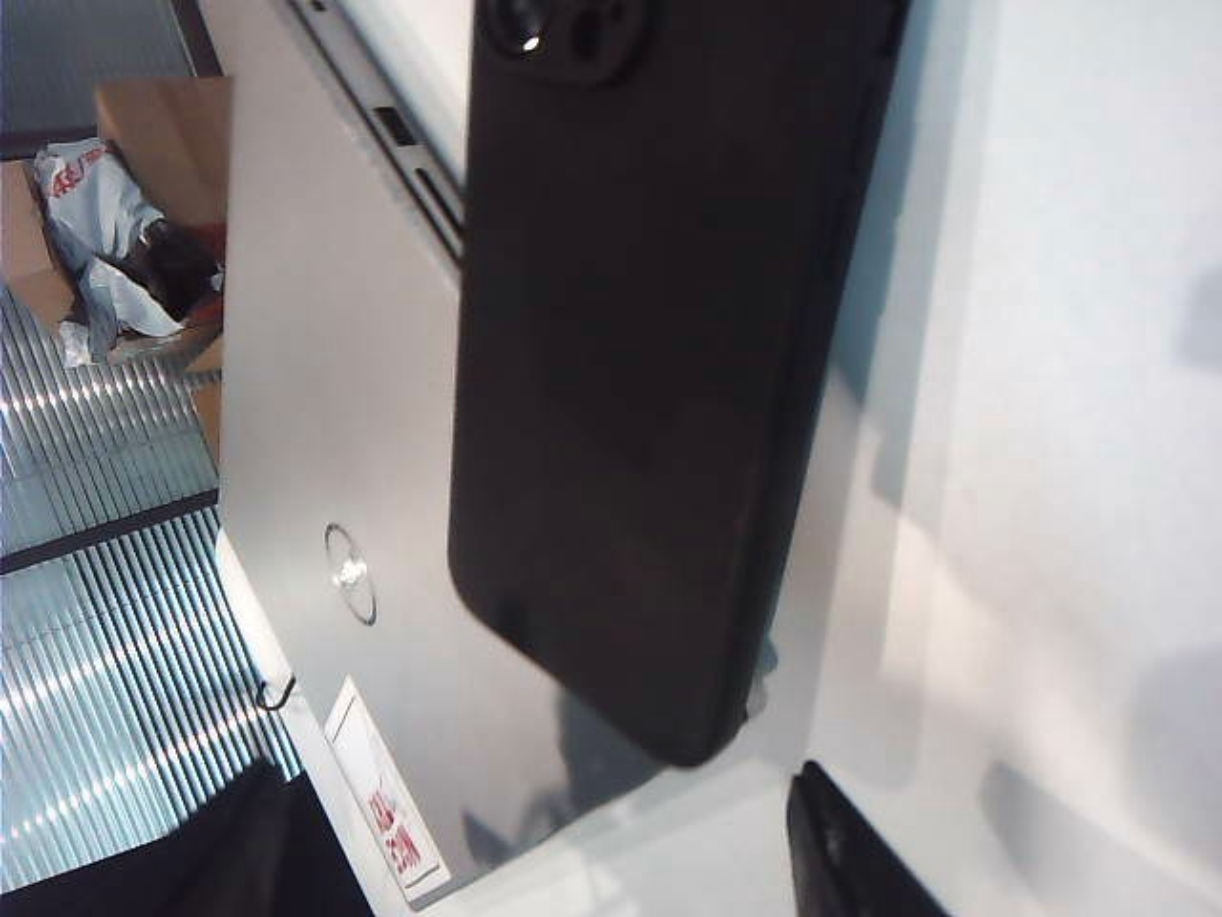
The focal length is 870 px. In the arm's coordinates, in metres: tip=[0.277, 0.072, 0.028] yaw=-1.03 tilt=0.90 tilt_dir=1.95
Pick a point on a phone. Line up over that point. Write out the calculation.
Phone: pixel (661, 363)
Where the gripper would land: (951, 567)
Gap right in the picture ≈ -0.045 m
Gap up in the picture ≈ 0.027 m
Picture right, in the arm's axes = (cos(yaw), sin(yaw)) = (cos(-1.03), sin(-1.03)) = (0.515, -0.857)
Picture up, in the arm's axes = (-sin(yaw), cos(yaw)) = (0.857, 0.515)
Move = gap right × picture right + gap up × picture up = -0.045 × (0.515, -0.857) + 0.027 × (0.857, 0.515) = (0.000, 0.052) m
New position = tip + move = (0.277, 0.072) + (0.000, 0.052) = (0.277, 0.124) m
Length of the move = √(0.000² + 0.052²) = 0.052 m
Lined up to begin with (within 0.02 m)? 0.052 ≥ 0.02, so no
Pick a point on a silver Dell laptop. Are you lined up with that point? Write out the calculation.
Silver Dell laptop: pixel (333, 480)
Where the gripper would land: (951, 567)
Gap right in the picture ≈ -0.215 m
Gap up in the picture ≈ -0.061 m (measured in the arm's xy plane; from this camera angle, the point appears above the landing spot)
Picture right, in the arm's axes = (cos(yaw), sin(yaw)) = (cos(-1.03), sin(-1.03)) = (0.515, -0.857)
Picture up, in the arm's axes = (-sin(yaw), cos(yaw)) = (0.857, 0.515)
Move = gap right × picture right + gap up × picture up = -0.215 × (0.515, -0.857) + (-0.061) × (0.857, 0.515) = (-0.163, 0.153) m
New position = tip + move = (0.277, 0.072) + (-0.163, 0.153) = (0.114, 0.225) m
Length of the move = √((-0.163)² + 0.153²) = 0.224 m
Lined up (within 0.02 m)? 0.224 ≥ 0.02, so no
